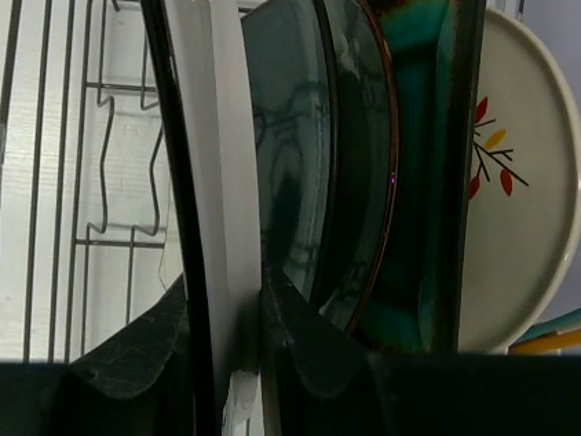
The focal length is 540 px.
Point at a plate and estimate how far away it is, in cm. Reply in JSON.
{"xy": [530, 157], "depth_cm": 24.7}
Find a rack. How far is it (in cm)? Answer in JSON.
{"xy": [80, 168], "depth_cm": 39.3}
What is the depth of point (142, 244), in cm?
39.8
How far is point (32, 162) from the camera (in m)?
0.39
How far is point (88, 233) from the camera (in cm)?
39.4
